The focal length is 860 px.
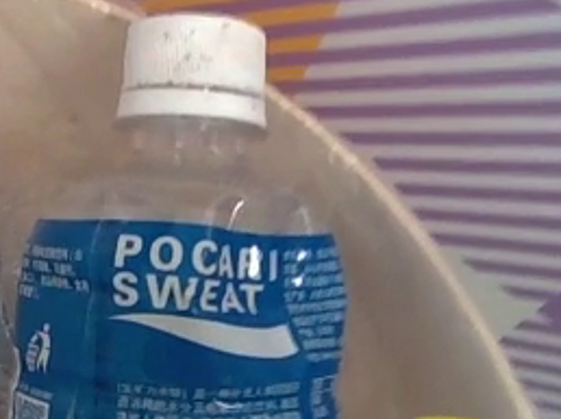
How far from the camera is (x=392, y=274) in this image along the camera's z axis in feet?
0.636

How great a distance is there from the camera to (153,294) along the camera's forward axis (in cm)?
14.4

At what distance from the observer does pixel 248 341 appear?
0.146 m

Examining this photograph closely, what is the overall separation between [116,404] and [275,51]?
0.395 ft

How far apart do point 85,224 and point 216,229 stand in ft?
0.076

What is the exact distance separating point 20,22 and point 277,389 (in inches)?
4.32

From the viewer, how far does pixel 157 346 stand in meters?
0.143

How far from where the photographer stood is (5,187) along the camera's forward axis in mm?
245

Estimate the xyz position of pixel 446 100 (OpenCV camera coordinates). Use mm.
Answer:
(40, -27, 214)

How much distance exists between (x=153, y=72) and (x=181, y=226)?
0.105 ft

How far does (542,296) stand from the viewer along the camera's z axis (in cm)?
24.4

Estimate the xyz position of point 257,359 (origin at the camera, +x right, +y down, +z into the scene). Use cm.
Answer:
(-0.4, 2.5, 14.6)

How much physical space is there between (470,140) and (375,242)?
0.043 meters

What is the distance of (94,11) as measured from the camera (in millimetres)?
196

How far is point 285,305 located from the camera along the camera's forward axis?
15.0cm

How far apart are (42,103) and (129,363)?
0.319 ft

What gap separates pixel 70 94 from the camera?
21.4 centimetres

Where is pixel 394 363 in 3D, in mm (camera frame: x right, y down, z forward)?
(25, 35, 203)
